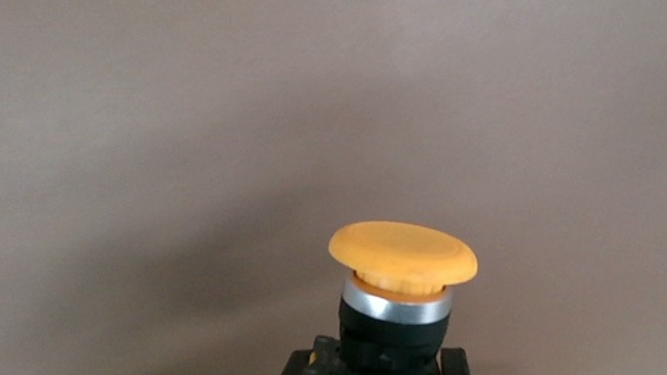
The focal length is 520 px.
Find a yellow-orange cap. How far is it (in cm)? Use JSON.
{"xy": [401, 259], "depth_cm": 13.1}
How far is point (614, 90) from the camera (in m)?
0.391
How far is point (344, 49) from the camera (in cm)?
37.5
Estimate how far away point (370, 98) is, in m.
0.386
